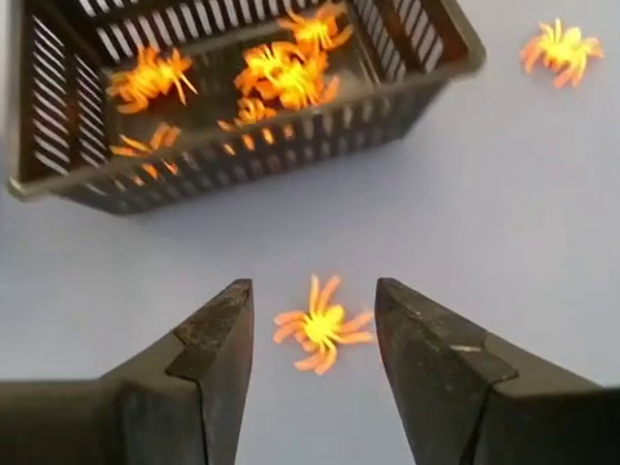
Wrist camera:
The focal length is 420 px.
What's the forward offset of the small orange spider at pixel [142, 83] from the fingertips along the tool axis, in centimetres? About 11.4 centimetres.
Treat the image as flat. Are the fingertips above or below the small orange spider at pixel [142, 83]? Below.
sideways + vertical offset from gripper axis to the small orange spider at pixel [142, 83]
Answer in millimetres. 74 millimetres left, 52 millimetres up.
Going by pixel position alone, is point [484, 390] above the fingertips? No.
